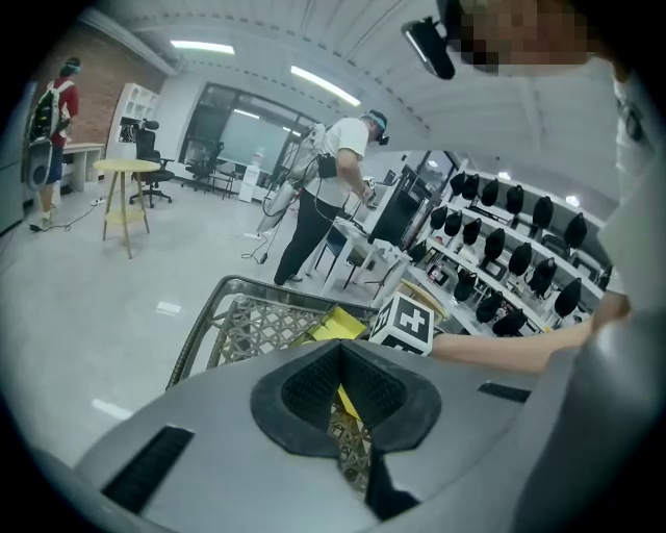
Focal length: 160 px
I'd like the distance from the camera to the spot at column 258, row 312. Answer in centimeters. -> 33.8cm.
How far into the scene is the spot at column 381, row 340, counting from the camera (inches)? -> 6.9in.
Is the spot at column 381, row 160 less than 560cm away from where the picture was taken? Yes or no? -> Yes.
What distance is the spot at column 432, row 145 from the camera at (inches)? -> 90.3in.
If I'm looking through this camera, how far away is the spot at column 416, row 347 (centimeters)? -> 16.1cm.
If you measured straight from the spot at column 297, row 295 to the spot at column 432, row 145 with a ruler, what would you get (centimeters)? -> 360.9cm.
